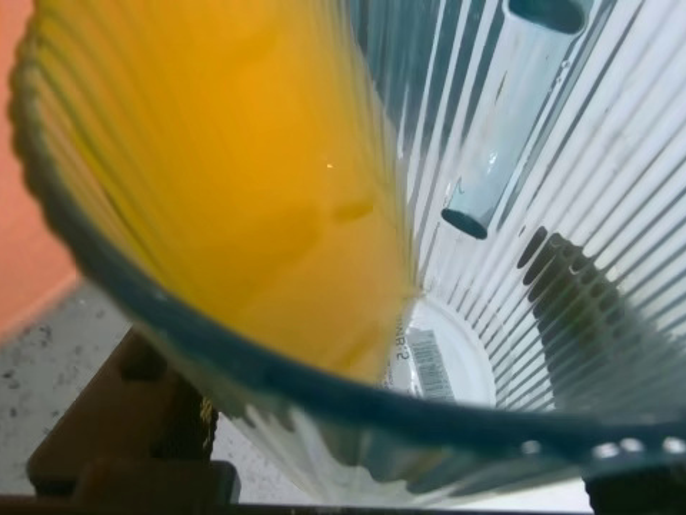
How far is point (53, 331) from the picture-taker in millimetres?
157

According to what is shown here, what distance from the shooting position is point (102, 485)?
0.06 meters

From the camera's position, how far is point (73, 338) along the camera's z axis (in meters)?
0.16

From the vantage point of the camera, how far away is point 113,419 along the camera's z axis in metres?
0.07

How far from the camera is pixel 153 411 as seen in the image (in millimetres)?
74

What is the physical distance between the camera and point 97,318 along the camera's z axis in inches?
6.77

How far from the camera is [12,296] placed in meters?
0.08
